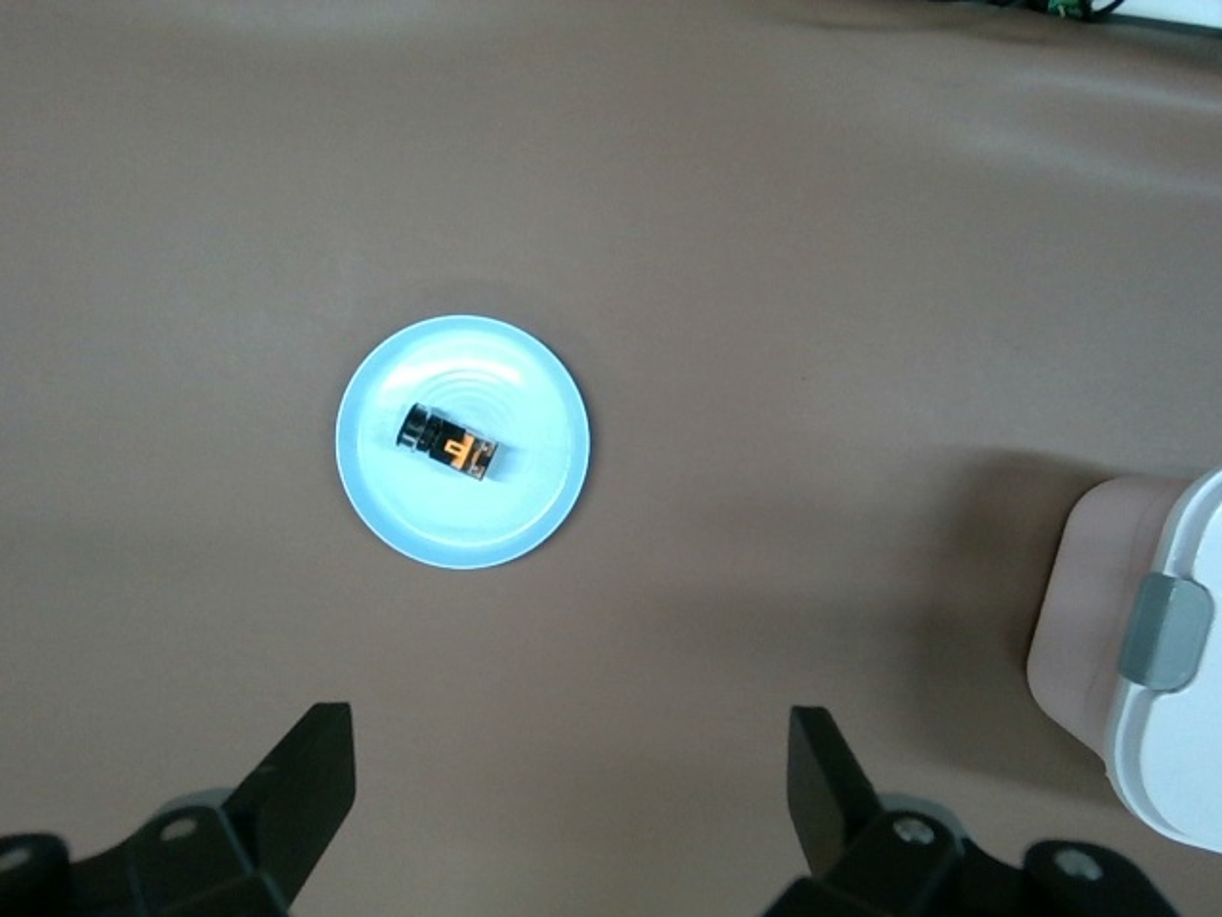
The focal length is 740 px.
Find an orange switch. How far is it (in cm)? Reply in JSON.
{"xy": [451, 447], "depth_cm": 52.0}
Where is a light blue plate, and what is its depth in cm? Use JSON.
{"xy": [459, 535], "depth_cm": 56.0}
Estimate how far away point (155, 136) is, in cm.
54.1
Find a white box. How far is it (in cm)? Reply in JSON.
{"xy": [1163, 667], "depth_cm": 42.0}
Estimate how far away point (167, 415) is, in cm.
55.2
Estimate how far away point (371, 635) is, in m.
0.565
